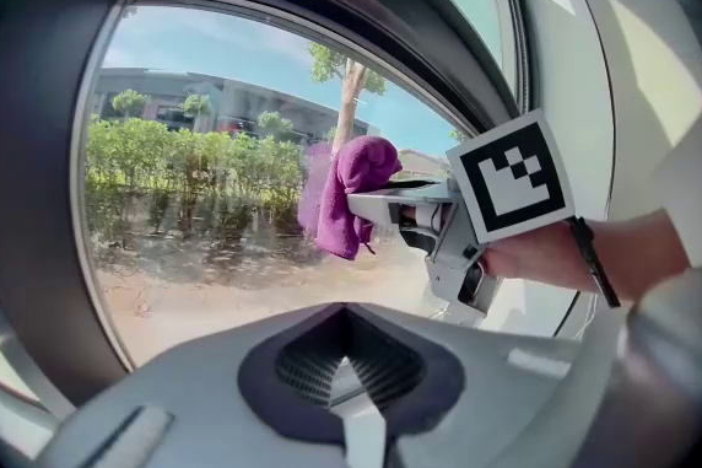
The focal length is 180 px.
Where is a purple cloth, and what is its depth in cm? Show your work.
Pixel: (362, 166)
Edge pixels: (329, 250), (378, 136)
Size in the image = √((378 − 329)² + (250 − 136)²) = 124 px
Real size ≈ 14.5 cm
Depth = focal length × real size / size in the image = 180 × 14.5 / 124 = 21.0 cm
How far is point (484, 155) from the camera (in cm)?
9.6
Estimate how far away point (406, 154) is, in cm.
40.1
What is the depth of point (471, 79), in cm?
24.9
